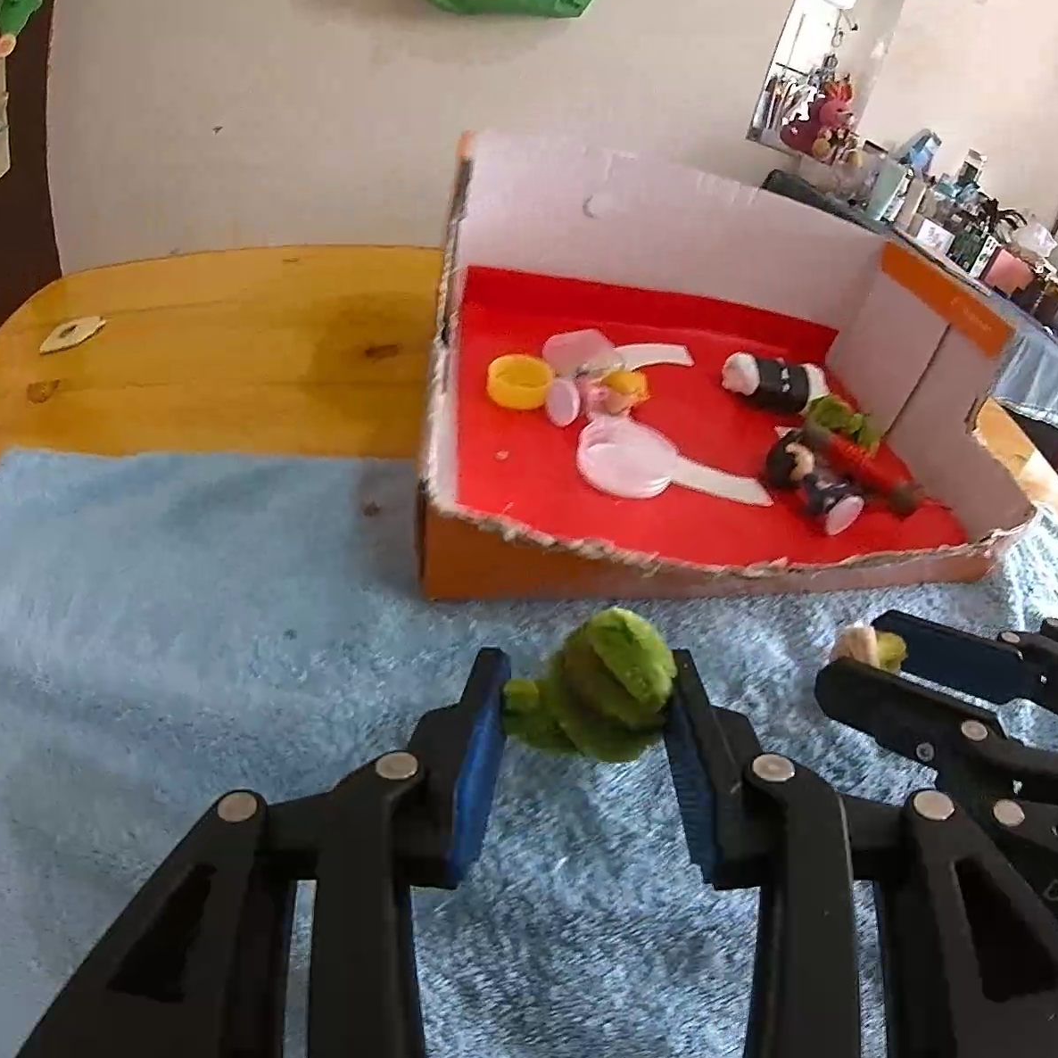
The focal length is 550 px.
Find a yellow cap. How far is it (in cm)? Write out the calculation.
Location: (520, 380)
Edge pixels: (487, 380), (549, 383)
Size in pixels = √((549 − 487)² + (383 − 380)²) = 62 px
Physical size ≈ 2.9 cm
Depth = focal length × physical size / size in pixels = 550 × 2.9 / 62 = 25.7 cm
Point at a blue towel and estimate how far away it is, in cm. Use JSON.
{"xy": [153, 633], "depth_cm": 13.2}
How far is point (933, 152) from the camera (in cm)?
101.6
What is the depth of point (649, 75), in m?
0.90
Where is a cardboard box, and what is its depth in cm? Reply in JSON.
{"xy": [917, 348], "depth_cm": 28.2}
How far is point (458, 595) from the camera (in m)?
0.17
